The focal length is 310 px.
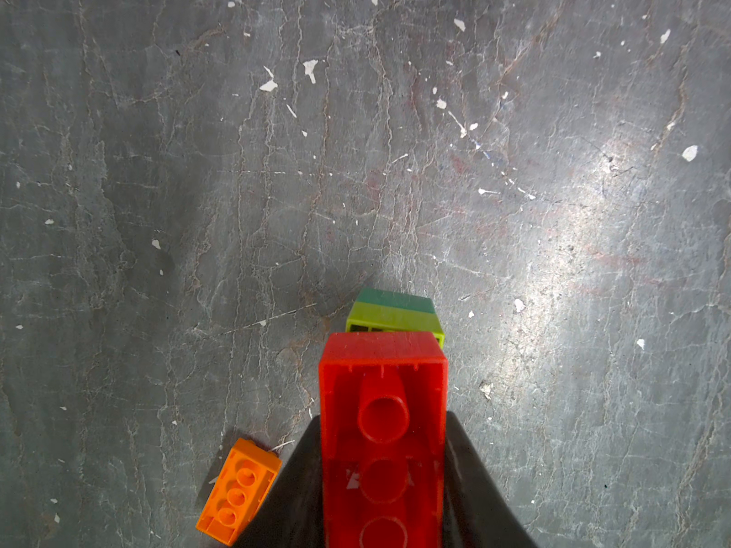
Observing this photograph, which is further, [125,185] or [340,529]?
[125,185]

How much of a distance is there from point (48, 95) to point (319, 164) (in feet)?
0.530

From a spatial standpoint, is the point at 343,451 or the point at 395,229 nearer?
the point at 343,451

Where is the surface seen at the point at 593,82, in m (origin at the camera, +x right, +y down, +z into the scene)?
(0.115, -0.090, 0.144)

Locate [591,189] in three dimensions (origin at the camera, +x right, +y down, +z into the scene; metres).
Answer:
(0.120, -0.042, 0.153)

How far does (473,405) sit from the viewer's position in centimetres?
18.5

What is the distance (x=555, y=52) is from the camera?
144 millimetres

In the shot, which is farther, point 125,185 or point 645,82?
point 125,185

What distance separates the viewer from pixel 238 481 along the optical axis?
202 millimetres

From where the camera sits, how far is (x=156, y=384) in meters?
0.212

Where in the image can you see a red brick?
[384,379]

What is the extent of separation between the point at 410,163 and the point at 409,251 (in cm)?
4.5

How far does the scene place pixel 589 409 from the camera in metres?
0.176

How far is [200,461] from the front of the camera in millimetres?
219

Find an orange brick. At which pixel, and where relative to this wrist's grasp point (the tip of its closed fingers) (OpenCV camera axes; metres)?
[238, 490], offset (-0.085, 0.081, 0.107)

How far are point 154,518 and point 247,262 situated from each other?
0.192 meters

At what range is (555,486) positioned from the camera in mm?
189

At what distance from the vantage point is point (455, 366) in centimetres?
18.2

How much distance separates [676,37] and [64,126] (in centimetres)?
33.1
